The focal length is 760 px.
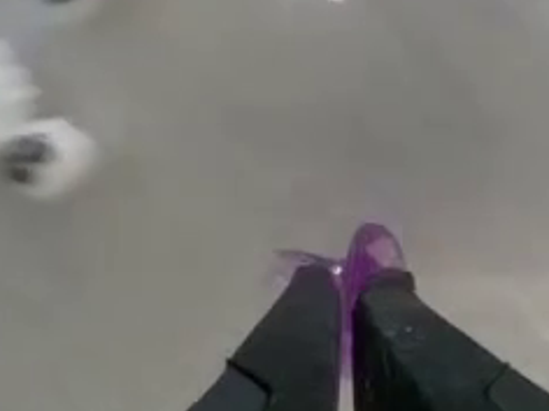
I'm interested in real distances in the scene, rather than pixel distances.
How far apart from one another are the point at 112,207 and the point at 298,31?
1.70 inches

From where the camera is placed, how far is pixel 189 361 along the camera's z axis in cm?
13.5

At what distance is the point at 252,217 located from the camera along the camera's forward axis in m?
0.12

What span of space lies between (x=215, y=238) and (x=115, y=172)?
0.065 ft

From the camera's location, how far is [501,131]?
0.370 feet

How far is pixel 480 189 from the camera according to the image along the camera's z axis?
0.12 m

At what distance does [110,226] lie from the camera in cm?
12.9

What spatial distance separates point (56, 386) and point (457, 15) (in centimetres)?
9.7

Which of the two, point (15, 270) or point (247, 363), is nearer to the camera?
point (247, 363)

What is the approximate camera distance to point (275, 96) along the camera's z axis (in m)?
0.12

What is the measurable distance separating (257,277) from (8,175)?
0.04 meters

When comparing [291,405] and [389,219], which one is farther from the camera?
[389,219]

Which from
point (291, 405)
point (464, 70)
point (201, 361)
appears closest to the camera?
point (291, 405)

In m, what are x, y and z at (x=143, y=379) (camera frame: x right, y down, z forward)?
(-0.024, 0.031, 0.138)

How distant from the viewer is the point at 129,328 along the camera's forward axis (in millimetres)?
135

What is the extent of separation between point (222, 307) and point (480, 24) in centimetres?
6.2

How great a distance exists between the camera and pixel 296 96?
0.382 ft

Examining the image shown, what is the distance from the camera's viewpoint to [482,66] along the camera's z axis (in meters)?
0.11

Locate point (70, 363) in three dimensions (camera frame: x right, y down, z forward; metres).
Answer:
(-0.037, 0.029, 0.140)

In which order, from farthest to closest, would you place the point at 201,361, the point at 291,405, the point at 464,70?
the point at 201,361
the point at 464,70
the point at 291,405

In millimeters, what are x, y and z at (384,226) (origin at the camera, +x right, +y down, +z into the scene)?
(18, 3, 121)

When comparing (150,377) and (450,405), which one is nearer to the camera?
(450,405)

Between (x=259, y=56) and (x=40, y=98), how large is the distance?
0.122 ft
